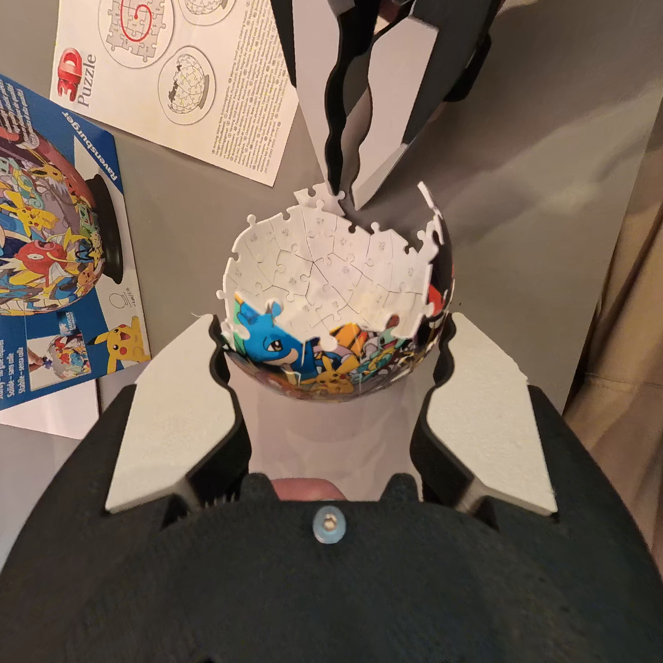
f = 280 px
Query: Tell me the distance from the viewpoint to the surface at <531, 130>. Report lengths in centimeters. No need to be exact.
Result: 17
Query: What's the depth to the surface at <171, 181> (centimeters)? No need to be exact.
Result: 22
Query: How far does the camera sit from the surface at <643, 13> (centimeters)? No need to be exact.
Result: 16
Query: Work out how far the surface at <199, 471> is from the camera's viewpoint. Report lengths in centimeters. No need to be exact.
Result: 6
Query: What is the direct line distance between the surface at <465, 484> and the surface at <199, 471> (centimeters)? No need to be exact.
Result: 6
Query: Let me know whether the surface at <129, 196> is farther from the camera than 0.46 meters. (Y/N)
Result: N
